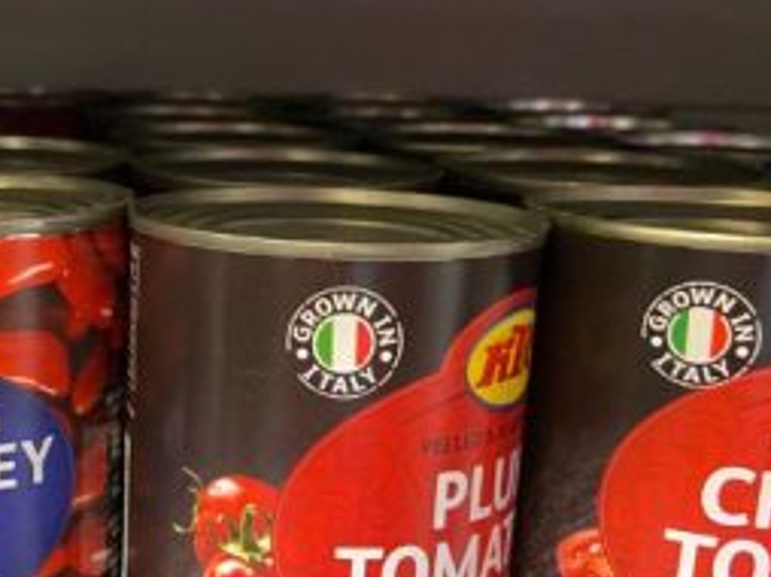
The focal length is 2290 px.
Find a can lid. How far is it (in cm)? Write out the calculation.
Pixel: (338, 223)
Edges: (132, 217), (541, 232)
Size in the image = sqrt((541 - 132)**2 + (232 - 217)**2) = 409 px
Physical size ~ 7.4 cm
Depth = focal length * physical size / size in the image = 2290 * 7.4 / 409 = 41.4 cm
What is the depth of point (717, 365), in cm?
38.7
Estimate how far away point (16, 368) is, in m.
0.400
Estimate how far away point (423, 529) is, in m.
0.394
